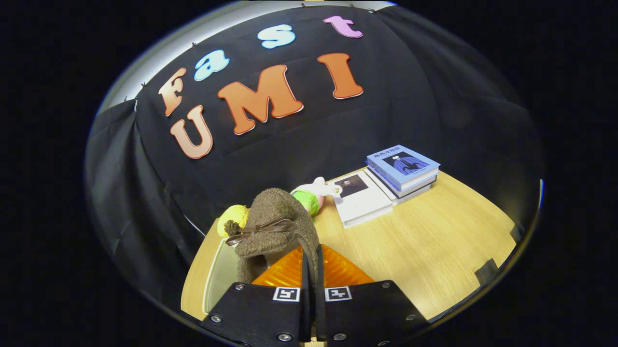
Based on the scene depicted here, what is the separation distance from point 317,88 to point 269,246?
29.01 inches

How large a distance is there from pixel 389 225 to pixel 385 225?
0.046ft

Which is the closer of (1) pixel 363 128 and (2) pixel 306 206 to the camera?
(2) pixel 306 206

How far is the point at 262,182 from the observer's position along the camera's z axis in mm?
805

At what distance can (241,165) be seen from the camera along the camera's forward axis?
0.75 meters

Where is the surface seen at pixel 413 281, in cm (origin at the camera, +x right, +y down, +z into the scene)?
(20.7, 24.1, 20.9)

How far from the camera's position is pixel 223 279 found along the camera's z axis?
0.758 feet

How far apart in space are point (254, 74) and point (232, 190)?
2.324 ft

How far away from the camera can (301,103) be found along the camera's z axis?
642 millimetres

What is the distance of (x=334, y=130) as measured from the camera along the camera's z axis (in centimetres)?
71.9

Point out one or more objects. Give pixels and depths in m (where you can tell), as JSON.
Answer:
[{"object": "yellow plush ball", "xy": [232, 217], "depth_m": 0.568}, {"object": "light wood-grain table", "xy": [434, 250], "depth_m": 0.248}, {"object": "white book", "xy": [359, 197], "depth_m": 0.495}, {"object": "thin brown ribbon bow", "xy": [273, 226]}]

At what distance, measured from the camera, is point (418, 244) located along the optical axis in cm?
29.0

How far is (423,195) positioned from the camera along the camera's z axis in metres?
0.43

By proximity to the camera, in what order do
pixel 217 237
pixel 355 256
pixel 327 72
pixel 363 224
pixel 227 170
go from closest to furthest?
pixel 355 256, pixel 363 224, pixel 327 72, pixel 217 237, pixel 227 170

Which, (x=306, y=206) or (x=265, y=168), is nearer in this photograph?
(x=306, y=206)

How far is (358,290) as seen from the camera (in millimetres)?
61

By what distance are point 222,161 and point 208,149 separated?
0.361ft

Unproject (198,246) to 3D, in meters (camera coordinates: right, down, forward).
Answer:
(-0.824, 0.554, 0.812)
